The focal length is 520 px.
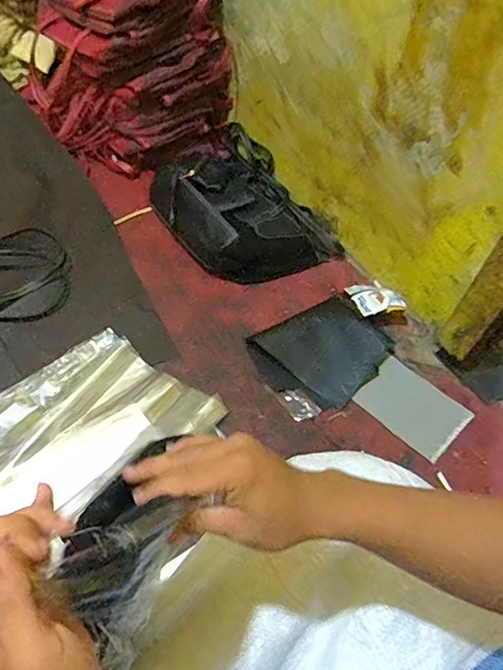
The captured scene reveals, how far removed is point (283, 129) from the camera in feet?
3.861

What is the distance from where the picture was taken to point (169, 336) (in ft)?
3.155

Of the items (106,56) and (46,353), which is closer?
(46,353)

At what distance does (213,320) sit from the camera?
993 mm

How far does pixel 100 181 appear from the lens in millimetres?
1361

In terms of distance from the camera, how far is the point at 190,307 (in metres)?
1.005

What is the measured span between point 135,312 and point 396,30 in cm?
64.0

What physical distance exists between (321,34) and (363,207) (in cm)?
32.6

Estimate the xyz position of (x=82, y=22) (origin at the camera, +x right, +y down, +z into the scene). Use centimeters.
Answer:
(-38.8, -71.4, 117.6)

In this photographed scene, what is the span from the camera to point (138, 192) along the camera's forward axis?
4.426 ft

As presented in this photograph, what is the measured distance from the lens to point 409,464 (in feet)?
2.858

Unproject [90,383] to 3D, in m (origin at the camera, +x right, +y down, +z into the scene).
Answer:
(-0.278, 0.084, 0.872)

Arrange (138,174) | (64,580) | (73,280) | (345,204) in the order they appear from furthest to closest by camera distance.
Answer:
1. (138,174)
2. (345,204)
3. (73,280)
4. (64,580)

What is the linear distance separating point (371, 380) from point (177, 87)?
0.796 metres

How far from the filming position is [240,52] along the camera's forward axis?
1184 mm

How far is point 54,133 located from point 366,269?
0.868 metres

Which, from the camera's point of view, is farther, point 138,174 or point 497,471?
point 138,174

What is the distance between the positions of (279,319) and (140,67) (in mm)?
634

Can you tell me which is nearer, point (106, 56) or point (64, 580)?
point (64, 580)

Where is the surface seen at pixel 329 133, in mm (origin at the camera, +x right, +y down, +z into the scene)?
(155, -404, 1056)

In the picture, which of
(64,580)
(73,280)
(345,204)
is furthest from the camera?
(345,204)

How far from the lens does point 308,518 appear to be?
36.5 cm

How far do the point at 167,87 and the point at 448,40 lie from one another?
0.637 meters
